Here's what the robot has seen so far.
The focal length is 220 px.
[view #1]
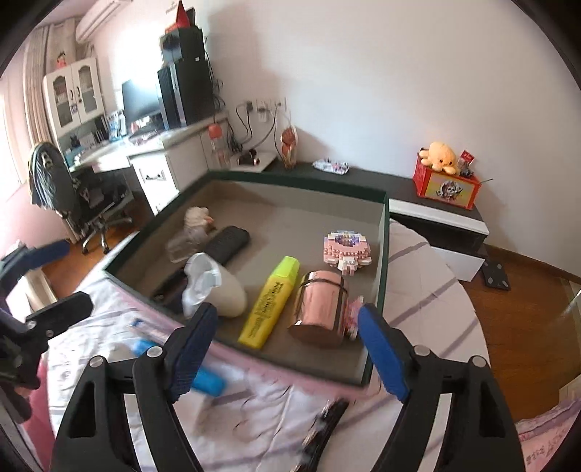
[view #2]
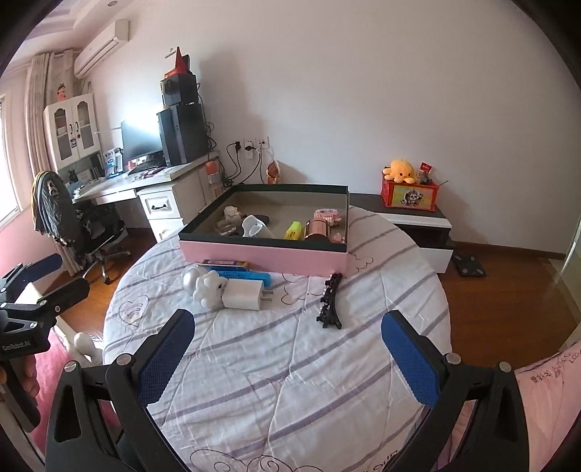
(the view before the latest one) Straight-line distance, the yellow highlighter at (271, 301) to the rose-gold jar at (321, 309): 5.9 cm.
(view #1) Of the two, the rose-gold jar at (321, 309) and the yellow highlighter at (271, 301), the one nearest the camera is the rose-gold jar.
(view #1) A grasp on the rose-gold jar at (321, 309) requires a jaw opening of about 4.4 cm.
